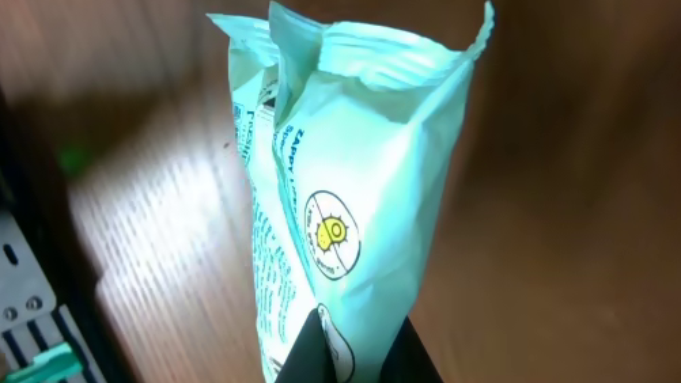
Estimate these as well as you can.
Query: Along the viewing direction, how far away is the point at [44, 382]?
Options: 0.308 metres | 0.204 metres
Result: 0.308 metres
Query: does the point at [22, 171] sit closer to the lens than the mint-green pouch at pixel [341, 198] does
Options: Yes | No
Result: No
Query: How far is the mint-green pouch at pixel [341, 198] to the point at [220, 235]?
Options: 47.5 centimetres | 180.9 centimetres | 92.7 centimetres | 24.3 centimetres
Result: 24.3 centimetres
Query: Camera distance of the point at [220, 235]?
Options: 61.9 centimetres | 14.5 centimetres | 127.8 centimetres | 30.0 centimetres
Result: 30.0 centimetres
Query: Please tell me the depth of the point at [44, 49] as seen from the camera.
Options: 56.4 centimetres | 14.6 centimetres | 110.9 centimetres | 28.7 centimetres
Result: 28.7 centimetres
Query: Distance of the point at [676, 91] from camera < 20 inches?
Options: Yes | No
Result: Yes
